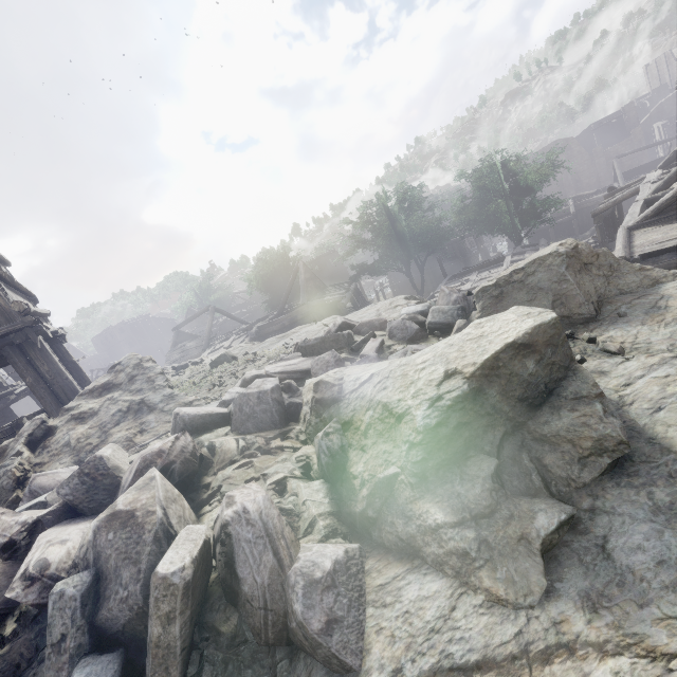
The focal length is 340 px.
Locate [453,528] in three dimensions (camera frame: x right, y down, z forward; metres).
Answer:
(0.47, 0.78, 1.39)

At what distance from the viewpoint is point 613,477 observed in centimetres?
144

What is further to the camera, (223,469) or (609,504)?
(223,469)

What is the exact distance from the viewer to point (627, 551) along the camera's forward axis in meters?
1.17

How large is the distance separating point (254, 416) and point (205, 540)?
140 centimetres

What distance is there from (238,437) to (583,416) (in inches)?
91.5

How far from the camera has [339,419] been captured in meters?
2.37

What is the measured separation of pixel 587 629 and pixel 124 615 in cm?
176

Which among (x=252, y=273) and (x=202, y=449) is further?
(x=252, y=273)

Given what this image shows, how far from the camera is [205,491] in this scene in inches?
94.0

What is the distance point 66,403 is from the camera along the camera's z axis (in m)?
7.35

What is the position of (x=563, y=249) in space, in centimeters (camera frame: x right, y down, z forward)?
(202, -80, 304)

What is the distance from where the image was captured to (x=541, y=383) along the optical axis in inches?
68.1

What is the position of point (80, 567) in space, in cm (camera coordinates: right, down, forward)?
(-124, 110, 163)

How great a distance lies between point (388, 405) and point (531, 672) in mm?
1144

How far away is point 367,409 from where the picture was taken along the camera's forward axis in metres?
2.14

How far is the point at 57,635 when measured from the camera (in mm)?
1426

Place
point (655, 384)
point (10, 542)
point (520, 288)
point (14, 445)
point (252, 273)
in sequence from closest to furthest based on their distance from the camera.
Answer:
1. point (655, 384)
2. point (10, 542)
3. point (520, 288)
4. point (14, 445)
5. point (252, 273)

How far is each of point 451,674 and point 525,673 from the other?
0.22 m

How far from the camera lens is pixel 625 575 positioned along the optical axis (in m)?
1.12

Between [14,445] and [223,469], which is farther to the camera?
[14,445]

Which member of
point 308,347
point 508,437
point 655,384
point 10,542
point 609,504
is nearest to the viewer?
point 609,504

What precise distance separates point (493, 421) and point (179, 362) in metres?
29.7
